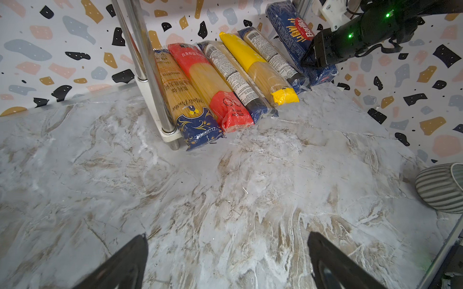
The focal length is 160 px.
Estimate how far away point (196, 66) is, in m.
0.372
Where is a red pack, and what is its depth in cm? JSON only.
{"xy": [213, 80], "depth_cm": 35.6}
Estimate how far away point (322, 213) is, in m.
0.349
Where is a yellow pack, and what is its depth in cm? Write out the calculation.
Position in the image: (250, 59)
Edge pixels: (249, 76), (266, 61)
Span in pixels = sqrt((266 - 249)**2 + (76 - 61)**2) = 23 px
True span ~ 5.7 cm
Distance from the camera = focal length * true span / span in pixels = 160 * 5.7 / 23 = 39.7 cm
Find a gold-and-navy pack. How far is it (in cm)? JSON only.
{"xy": [180, 95], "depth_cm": 33.1}
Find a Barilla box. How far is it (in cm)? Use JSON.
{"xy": [295, 32], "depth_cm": 42.4}
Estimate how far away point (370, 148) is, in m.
0.452
